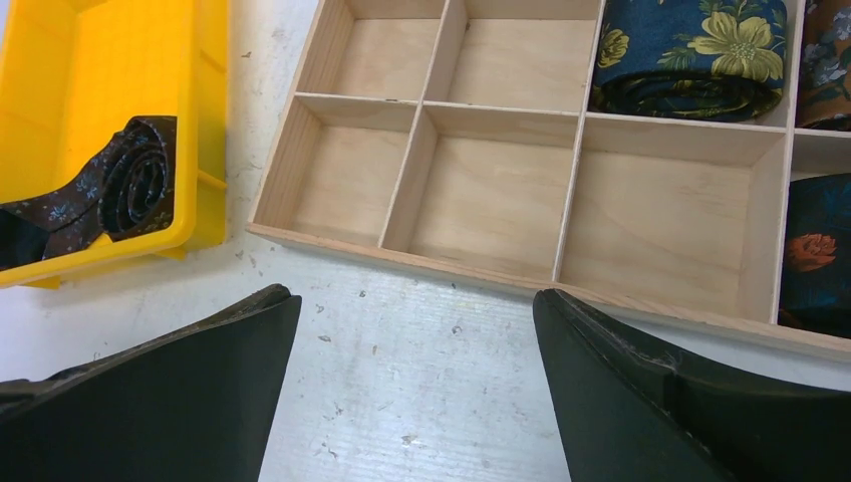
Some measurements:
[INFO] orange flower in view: YES
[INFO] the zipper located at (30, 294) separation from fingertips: not in view
